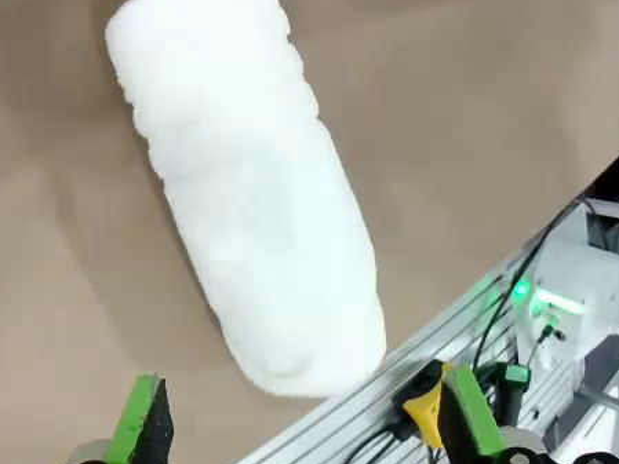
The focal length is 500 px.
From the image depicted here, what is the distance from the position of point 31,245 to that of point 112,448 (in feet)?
0.493

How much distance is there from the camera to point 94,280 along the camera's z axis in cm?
24.0

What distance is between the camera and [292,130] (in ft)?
0.687

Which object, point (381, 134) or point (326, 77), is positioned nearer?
point (326, 77)

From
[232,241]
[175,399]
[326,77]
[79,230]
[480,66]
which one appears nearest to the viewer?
[232,241]

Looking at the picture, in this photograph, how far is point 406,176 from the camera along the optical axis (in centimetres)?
34.3

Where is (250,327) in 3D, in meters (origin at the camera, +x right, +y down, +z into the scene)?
(-0.027, 0.043, 0.223)

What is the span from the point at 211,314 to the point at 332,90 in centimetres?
15.5

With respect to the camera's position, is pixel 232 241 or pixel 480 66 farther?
pixel 480 66

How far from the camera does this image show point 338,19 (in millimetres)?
298

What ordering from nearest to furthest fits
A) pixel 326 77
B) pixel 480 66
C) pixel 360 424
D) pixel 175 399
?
pixel 175 399 < pixel 326 77 < pixel 480 66 < pixel 360 424

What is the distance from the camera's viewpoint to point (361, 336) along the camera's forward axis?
9.23 inches

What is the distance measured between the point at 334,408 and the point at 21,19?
48.2cm

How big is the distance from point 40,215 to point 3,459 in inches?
5.45

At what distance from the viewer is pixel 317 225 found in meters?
0.219

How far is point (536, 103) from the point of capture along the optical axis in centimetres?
42.3

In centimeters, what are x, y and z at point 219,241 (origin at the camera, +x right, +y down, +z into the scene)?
(-3.9, 0.4, 21.3)

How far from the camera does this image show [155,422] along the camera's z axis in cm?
12.9

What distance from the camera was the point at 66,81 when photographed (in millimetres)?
219

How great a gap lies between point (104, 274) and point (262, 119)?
0.117m

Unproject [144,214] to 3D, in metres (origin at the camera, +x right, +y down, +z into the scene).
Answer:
(-0.086, -0.010, 0.251)

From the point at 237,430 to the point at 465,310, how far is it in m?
0.421
